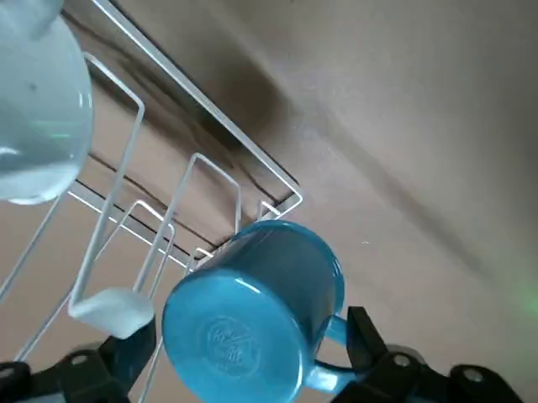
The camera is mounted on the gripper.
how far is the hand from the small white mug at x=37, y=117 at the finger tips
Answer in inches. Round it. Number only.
5
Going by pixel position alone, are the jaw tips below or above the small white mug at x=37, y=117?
below
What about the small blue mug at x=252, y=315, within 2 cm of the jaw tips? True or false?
false
